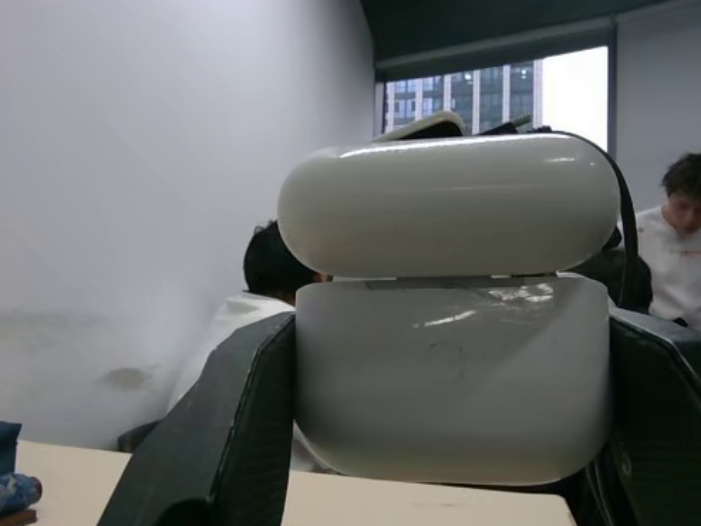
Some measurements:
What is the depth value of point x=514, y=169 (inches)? approximately 3.2 inches
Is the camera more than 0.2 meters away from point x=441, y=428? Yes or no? no
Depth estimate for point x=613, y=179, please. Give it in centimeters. approximately 8.2 centimeters
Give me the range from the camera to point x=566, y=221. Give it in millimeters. approximately 80 millimeters
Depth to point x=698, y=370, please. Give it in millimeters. approximately 65 millimeters
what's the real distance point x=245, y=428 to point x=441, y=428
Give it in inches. approximately 1.2 inches
